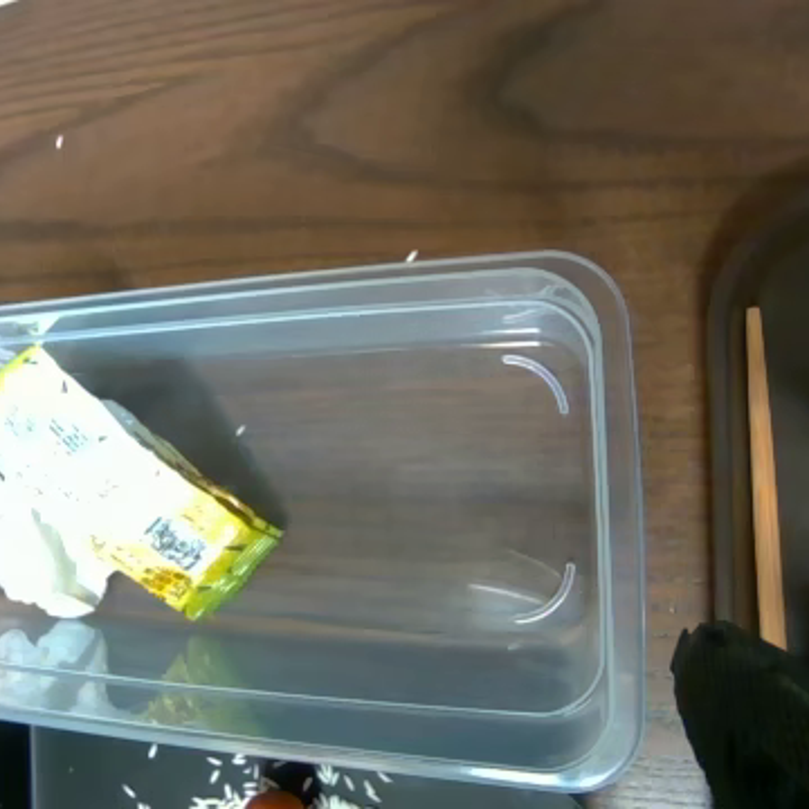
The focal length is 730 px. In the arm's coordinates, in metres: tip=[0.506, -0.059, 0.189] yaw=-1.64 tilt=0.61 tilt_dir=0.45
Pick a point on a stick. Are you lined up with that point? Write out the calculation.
Stick: pixel (760, 412)
Going straight down, the gripper lands at: (495, 530)
Gap right in the picture ≈ 0.089 m
Gap up in the picture ≈ 0.043 m
Picture right, in the arm's axes = (cos(yaw), sin(yaw)) = (cos(-1.64), sin(-1.64)) = (-0.069, -0.998)
Picture up, in the arm's axes = (-sin(yaw), cos(yaw)) = (0.998, -0.069)
Move = gap right · picture right + gap up · picture up = 0.089 · (-0.069, -0.998) + 0.043 · (0.998, -0.069) = (0.037, -0.092) m
New position = tip + move = (0.506, -0.059) + (0.037, -0.092) = (0.543, -0.151) m
Distance to move = √(0.037² + (-0.092)²) = 0.099 m
Lined up (within 0.02 m)? 0.099 ≥ 0.02, so no
